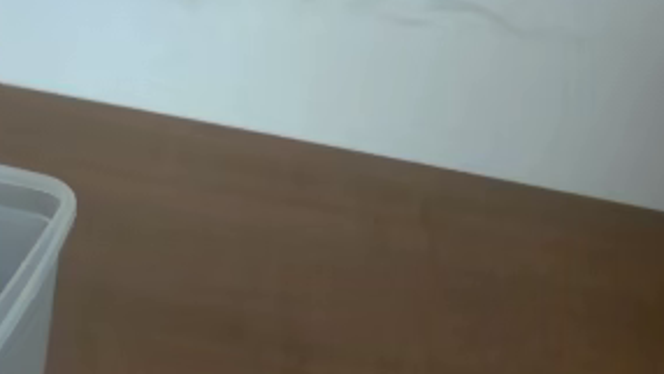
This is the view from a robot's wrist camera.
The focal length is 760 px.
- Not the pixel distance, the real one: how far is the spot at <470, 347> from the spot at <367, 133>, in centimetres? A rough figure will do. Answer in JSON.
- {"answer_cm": 26}
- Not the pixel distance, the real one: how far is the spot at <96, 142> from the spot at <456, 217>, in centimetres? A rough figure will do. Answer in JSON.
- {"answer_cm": 27}
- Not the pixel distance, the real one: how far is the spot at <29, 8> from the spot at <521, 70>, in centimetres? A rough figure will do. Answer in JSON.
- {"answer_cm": 39}
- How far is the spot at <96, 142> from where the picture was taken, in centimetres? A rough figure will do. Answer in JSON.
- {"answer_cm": 56}
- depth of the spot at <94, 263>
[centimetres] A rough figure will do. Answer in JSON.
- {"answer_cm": 42}
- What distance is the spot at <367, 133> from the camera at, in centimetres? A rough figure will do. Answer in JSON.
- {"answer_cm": 64}
